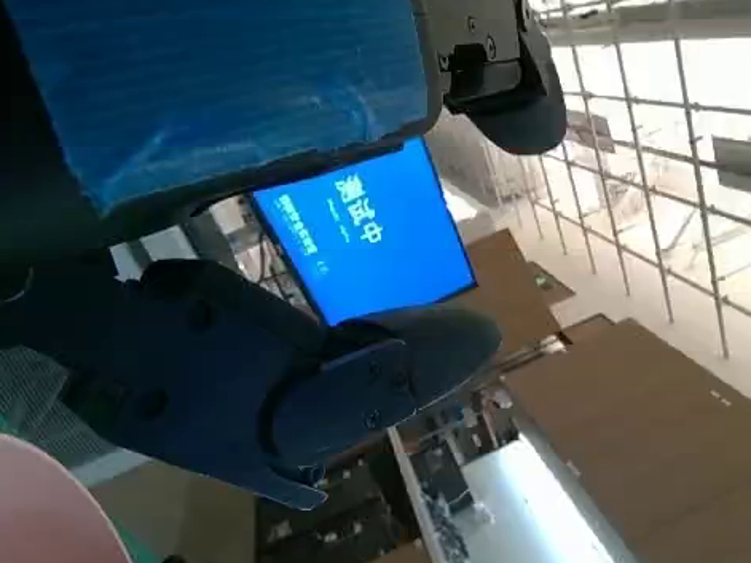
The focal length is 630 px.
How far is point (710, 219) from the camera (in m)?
3.58
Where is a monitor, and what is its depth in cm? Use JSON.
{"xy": [365, 232], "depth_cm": 135.9}
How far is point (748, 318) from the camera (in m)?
3.56
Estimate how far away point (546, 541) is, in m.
2.95
